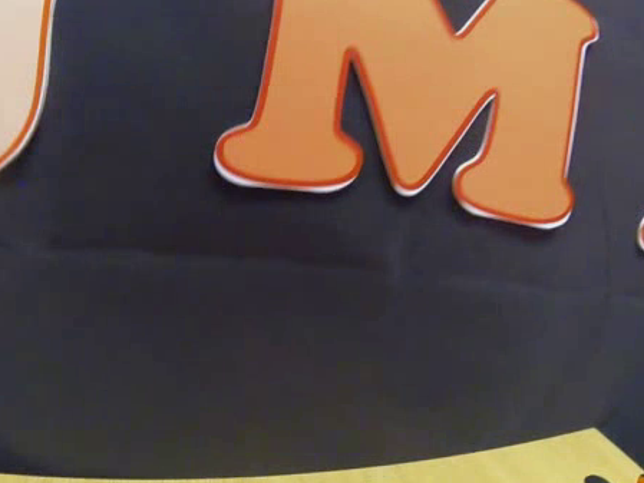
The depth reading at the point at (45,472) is 41.9 centimetres.
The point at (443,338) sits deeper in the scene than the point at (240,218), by 9.9 centimetres.
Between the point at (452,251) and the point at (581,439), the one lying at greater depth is the point at (581,439).
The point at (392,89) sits 41.4 centimetres from the camera.
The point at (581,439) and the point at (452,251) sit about 53.9 centimetres from each other.
